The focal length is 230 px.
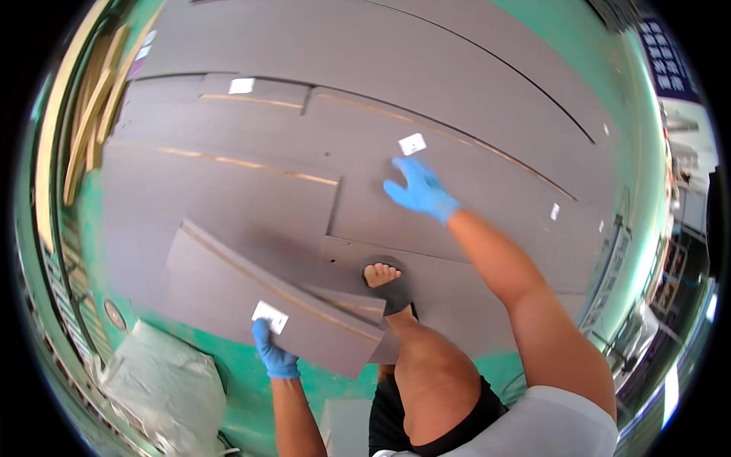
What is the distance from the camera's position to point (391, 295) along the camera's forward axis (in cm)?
55.3

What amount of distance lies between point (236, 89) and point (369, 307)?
621 mm

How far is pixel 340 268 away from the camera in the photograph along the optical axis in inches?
22.94

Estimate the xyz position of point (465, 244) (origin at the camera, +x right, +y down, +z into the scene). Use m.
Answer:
(0.167, 0.033, 0.386)

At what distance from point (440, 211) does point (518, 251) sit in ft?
0.53

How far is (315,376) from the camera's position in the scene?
1.18 metres

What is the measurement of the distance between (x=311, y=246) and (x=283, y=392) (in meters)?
0.35

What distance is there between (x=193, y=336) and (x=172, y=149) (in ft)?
3.96

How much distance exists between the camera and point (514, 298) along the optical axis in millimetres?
292

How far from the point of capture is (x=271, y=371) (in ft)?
1.18

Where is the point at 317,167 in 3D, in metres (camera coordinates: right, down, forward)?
(-0.124, -0.137, 0.530)

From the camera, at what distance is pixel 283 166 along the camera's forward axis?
517 millimetres

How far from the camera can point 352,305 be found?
1.363ft

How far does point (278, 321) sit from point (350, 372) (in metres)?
0.17

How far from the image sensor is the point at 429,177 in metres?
0.45

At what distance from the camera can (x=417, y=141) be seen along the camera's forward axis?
560 millimetres

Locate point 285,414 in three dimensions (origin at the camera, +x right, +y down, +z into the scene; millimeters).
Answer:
(-162, 361, 315)
